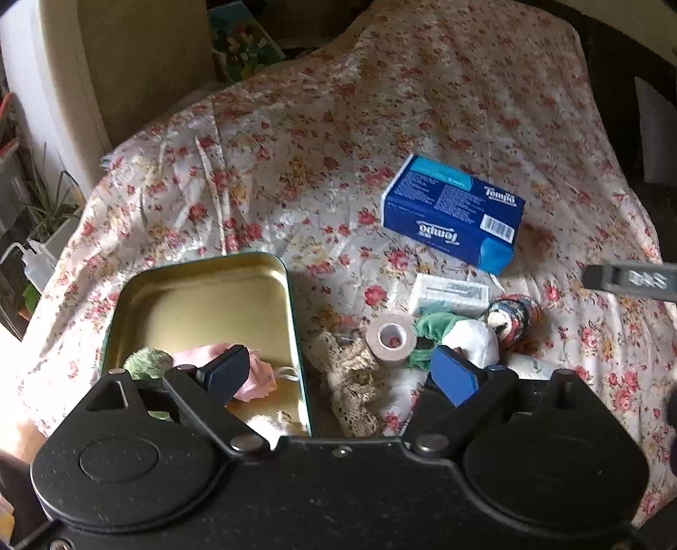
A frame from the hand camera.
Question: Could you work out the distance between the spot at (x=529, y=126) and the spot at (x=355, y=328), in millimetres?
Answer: 606 mm

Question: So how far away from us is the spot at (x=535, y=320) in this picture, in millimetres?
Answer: 267 mm

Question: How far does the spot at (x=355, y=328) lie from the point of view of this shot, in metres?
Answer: 0.320 m

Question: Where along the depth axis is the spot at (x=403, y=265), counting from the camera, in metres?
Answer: 0.354 m

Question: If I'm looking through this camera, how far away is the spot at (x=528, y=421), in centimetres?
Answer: 6.0 cm

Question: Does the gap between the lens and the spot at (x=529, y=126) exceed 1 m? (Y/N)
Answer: N

